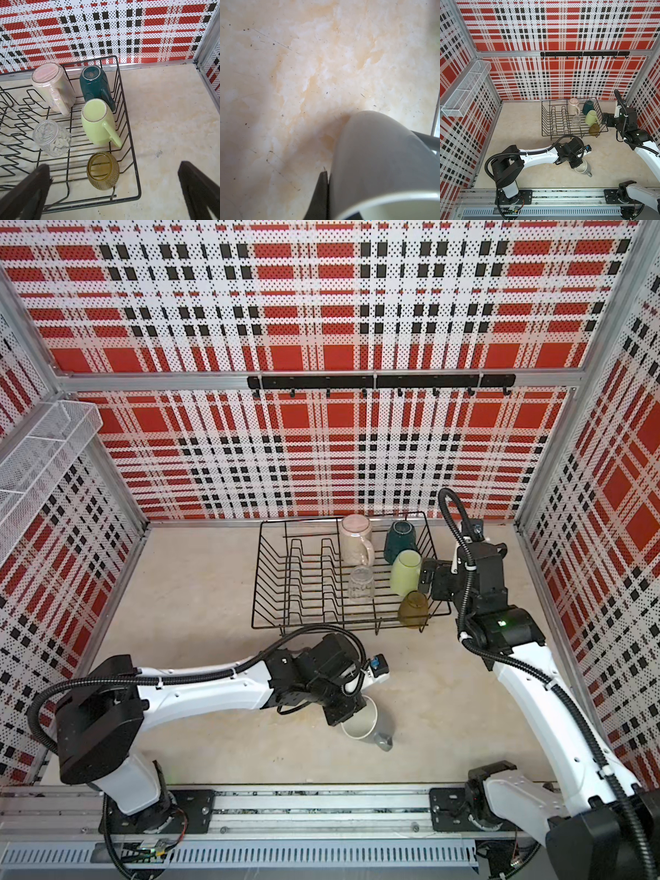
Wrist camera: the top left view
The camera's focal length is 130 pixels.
Operator: How much is the distance from the dark teal mug located at x=94, y=86 to the pale pink mug located at x=53, y=88?
Robot: About 0.104 m.
Operator: I need the width of the pale pink mug located at x=53, y=88.
Robot: About 0.084 m.
